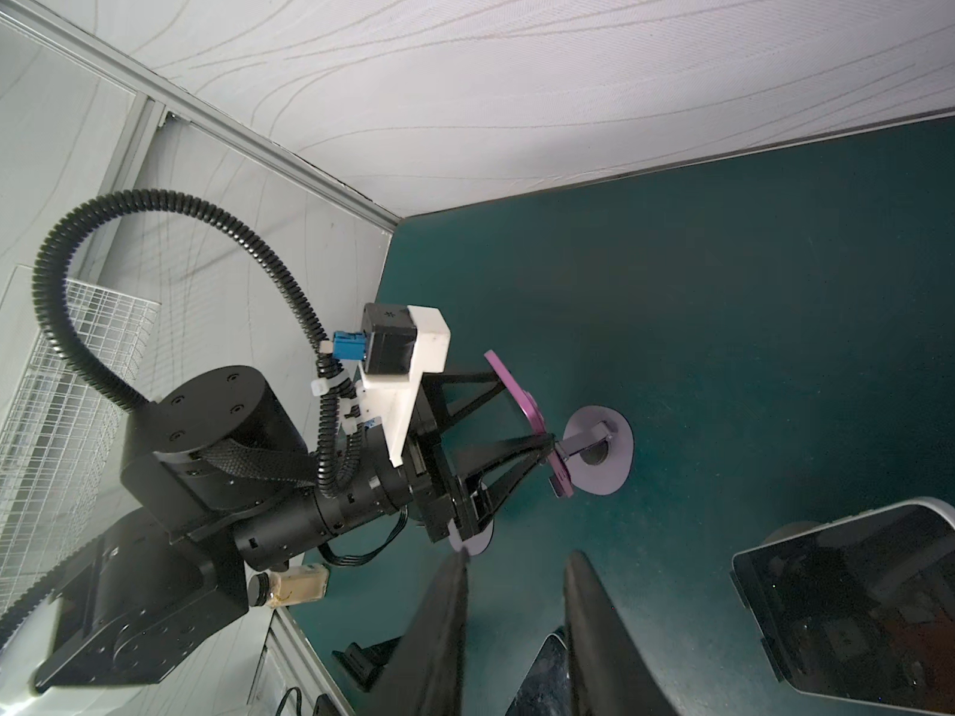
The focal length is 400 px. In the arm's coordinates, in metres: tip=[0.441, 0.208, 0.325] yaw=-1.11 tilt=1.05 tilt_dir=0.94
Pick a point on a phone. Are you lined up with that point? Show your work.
Phone: pixel (895, 617)
Where the gripper would land if lowered vertically: (740, 555)
Gap right in the picture ~ 0.068 m
Gap up in the picture ~ -0.021 m
Picture right, in the arm's axes = (cos(yaw), sin(yaw)) = (cos(-1.11), sin(-1.11)) = (0.445, -0.896)
Picture up, in the arm's axes = (-sin(yaw), cos(yaw)) = (0.896, 0.445)
Move = gap right * picture right + gap up * picture up = 0.068 * (0.445, -0.896) + (-0.021) * (0.896, 0.445) = (0.011, -0.070) m
Goal = tip + move = (0.441, 0.208) + (0.011, -0.070) = (0.452, 0.138) m
Distance to move = sqrt(0.011**2 + (-0.070)**2) = 0.071 m
Lined up (within 0.02 m)? 0.071 >= 0.02, so no
